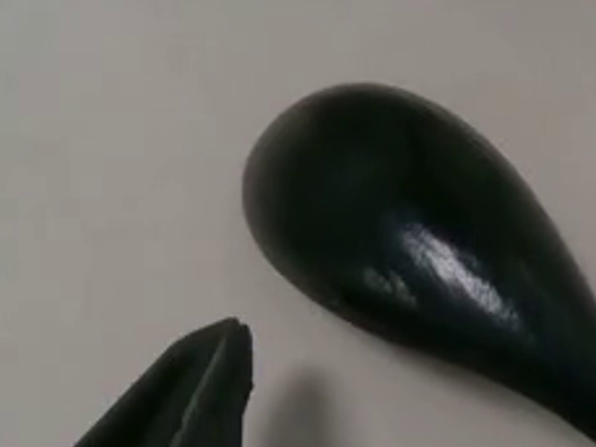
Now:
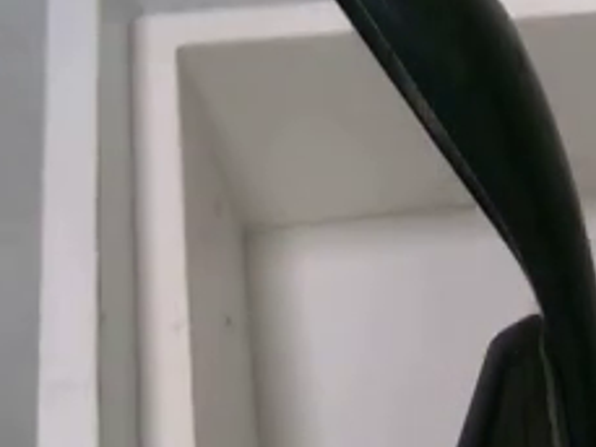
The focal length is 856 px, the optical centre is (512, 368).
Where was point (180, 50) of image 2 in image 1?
out of view
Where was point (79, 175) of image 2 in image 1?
out of view
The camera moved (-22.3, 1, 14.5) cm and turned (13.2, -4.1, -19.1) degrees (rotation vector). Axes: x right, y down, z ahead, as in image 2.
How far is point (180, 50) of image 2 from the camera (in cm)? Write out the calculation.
Same point in image 1: out of view, so can't triangulate
Estimated depth ≈ 36.9 cm
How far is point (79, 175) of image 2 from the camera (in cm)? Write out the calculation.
Same point in image 1: out of view, so can't triangulate
Estimated depth ≈ 30.3 cm
